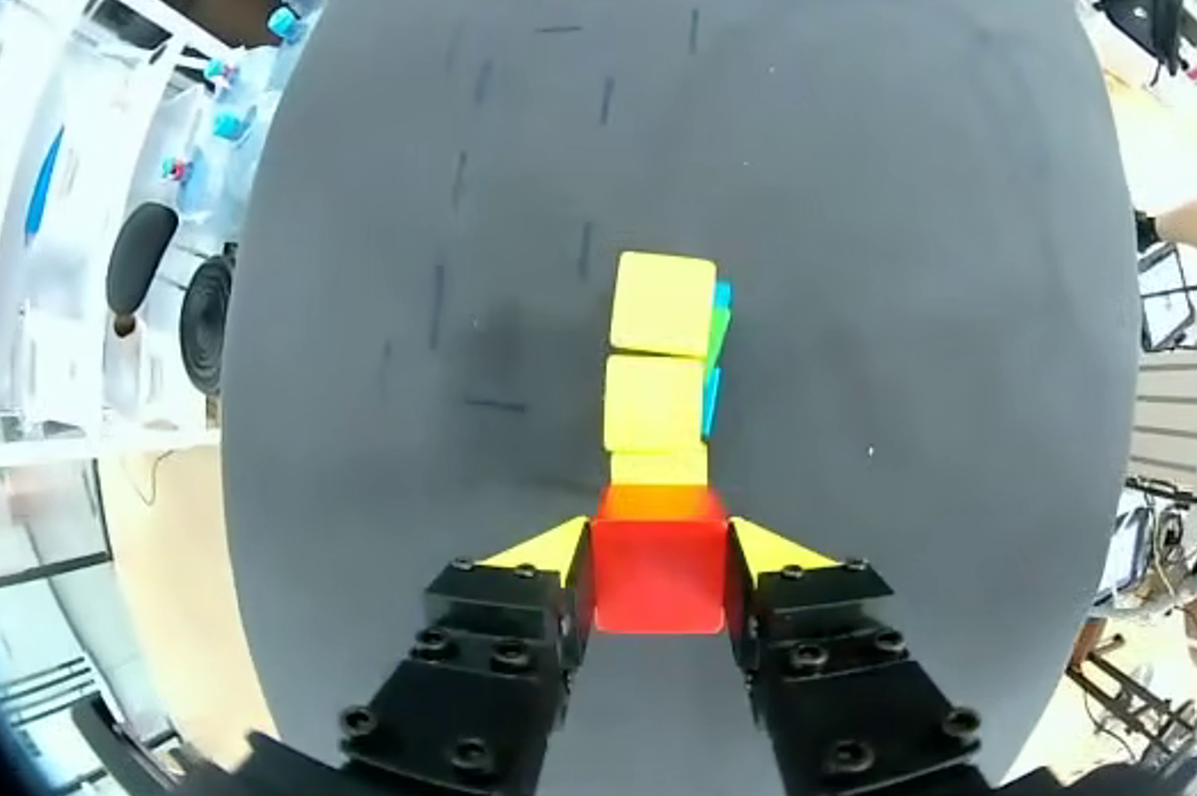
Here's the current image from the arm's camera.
* **the topmost yellow cube at column 662, row 291 measured width:** 31 mm.
